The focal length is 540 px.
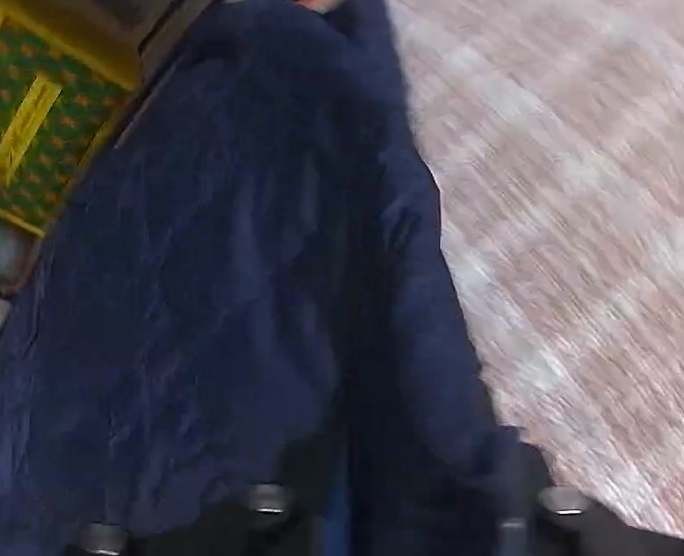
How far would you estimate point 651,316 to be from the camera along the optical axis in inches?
5.17

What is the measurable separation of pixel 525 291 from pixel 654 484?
0.071m

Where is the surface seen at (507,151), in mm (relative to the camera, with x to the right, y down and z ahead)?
(59, -45, 183)

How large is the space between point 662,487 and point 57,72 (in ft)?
2.803

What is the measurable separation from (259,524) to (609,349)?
0.345 feet

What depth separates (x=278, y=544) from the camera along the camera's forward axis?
79mm

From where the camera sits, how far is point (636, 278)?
13.8 cm

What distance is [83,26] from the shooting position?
0.760 meters

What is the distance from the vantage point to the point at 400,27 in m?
0.251

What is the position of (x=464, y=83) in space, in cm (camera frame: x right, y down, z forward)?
(4.9, -8.0, 20.9)

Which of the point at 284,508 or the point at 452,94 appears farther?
the point at 452,94

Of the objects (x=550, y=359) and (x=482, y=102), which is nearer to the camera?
(x=550, y=359)

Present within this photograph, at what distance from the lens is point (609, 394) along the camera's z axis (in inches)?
5.19

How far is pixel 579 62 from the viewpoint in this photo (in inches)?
6.85

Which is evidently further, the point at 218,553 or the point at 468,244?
the point at 468,244

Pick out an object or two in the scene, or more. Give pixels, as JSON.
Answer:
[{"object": "navy jacket", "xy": [226, 260]}]

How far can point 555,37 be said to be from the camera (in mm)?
185

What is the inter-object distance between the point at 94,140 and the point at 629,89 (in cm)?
82.2
